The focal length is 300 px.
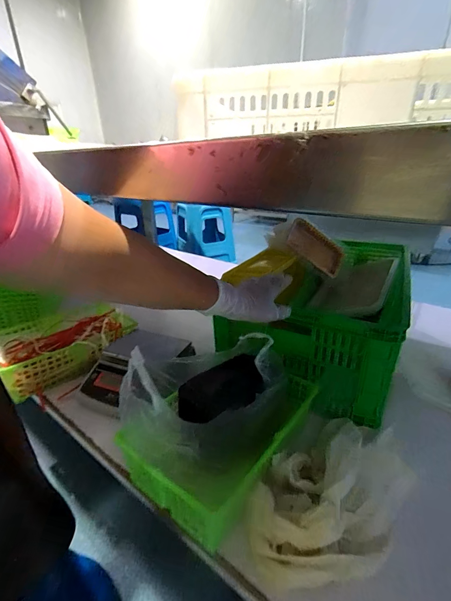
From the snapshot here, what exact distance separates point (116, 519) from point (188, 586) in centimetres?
20.8

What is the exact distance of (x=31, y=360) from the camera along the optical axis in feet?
2.240

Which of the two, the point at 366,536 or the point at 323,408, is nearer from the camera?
the point at 366,536

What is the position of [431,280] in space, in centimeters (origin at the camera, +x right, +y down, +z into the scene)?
(149.6, -14.9, 218.3)

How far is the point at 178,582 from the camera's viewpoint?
22.62 inches

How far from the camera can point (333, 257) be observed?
2.894 feet

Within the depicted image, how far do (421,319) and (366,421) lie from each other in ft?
2.114

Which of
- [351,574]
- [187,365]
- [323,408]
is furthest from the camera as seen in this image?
[323,408]

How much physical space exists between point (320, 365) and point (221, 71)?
0.544 metres

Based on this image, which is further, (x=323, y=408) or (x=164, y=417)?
(x=323, y=408)

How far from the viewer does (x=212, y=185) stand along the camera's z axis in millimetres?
204

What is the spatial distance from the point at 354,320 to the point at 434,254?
2.031 metres

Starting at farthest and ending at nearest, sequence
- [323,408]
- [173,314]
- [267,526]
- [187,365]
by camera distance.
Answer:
[173,314] > [323,408] > [187,365] > [267,526]

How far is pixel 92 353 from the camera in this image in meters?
0.775

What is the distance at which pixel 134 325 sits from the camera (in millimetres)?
847

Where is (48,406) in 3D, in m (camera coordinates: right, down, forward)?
(-0.405, 0.242, 0.688)

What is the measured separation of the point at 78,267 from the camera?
0.248 m

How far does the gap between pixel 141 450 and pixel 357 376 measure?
0.425m

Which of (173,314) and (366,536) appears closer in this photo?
(366,536)

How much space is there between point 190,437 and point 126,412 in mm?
103

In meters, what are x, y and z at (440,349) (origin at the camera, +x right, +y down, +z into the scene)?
(0.628, 0.143, 0.878)

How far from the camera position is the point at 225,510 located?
1.427 ft

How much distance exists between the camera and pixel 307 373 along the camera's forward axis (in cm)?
65.2
